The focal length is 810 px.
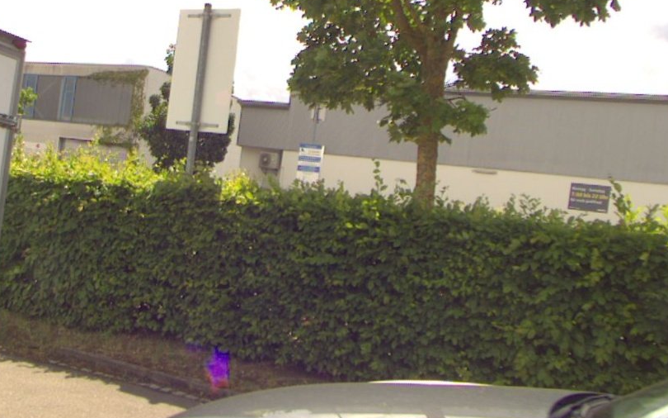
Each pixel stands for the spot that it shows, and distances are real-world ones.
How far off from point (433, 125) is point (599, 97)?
35096 millimetres

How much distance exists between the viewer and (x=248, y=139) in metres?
47.1

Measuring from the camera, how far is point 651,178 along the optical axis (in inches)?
1542

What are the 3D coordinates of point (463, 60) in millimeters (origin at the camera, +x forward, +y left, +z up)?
(7474, -1105, 1248)

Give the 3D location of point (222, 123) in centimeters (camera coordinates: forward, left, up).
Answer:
(813, 113, 82)

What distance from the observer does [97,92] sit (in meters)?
51.6

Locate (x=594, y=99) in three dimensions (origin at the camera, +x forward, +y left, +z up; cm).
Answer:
(4017, -1178, 485)

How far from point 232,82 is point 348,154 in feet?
120

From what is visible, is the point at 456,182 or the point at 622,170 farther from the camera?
the point at 456,182

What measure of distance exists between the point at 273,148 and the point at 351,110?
1516 inches

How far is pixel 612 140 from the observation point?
3994 centimetres

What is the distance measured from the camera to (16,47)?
4039 mm

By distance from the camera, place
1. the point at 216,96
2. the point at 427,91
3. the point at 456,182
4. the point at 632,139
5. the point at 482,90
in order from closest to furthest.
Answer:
the point at 427,91 → the point at 482,90 → the point at 216,96 → the point at 632,139 → the point at 456,182

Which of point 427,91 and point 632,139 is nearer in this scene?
point 427,91

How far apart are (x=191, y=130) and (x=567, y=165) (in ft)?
113

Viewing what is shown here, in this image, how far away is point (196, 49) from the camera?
8.27m

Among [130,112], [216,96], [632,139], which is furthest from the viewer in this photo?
[130,112]

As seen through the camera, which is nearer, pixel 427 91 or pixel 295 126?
pixel 427 91

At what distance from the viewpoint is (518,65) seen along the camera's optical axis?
6.98m

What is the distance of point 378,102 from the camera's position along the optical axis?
285 inches

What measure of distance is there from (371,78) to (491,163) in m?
35.5

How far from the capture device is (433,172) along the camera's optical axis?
7004 millimetres

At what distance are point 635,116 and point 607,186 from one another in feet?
10.7
